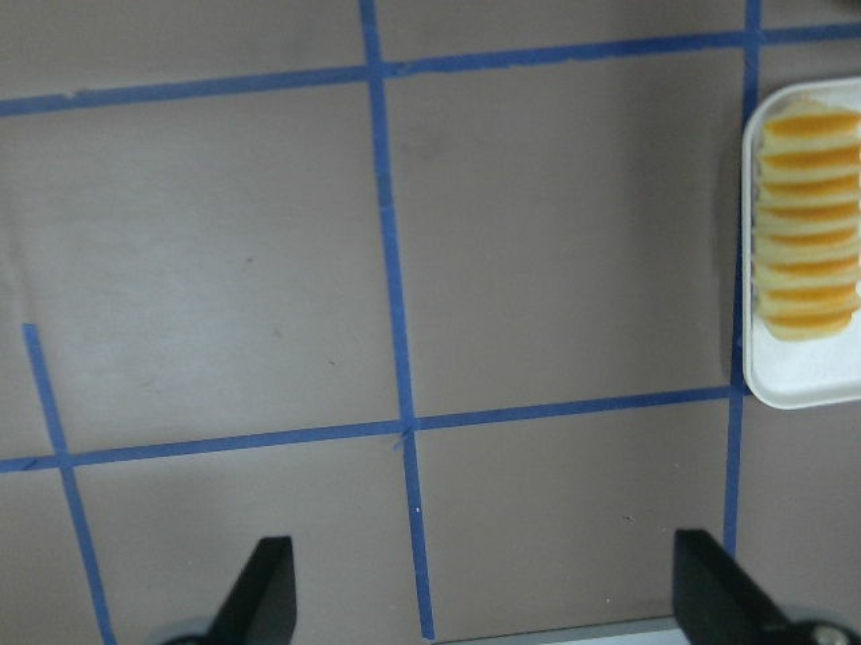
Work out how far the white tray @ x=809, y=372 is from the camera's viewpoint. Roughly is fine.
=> 18 inches
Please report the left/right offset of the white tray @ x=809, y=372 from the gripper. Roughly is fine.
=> right: 10 inches
